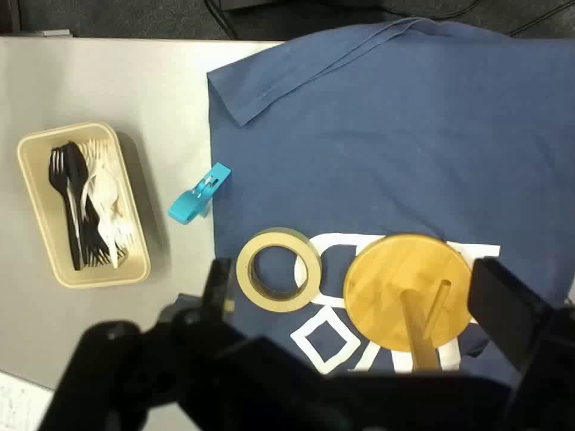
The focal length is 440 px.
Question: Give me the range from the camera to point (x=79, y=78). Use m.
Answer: roughly 0.575 meters

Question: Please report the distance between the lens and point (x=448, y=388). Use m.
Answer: roughly 0.093 meters

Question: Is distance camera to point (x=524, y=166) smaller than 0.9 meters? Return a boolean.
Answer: true

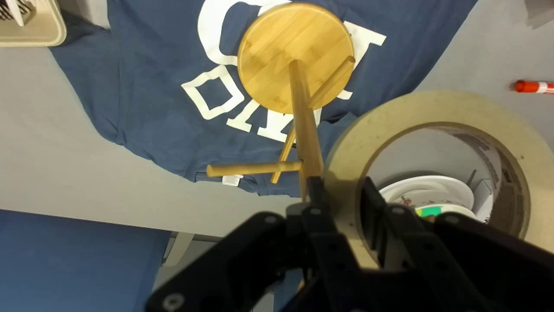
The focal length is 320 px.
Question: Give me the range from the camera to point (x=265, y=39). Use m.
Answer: roughly 0.426 meters

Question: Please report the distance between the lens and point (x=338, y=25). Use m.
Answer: roughly 0.409 meters

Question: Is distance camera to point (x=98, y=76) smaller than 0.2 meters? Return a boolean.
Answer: false

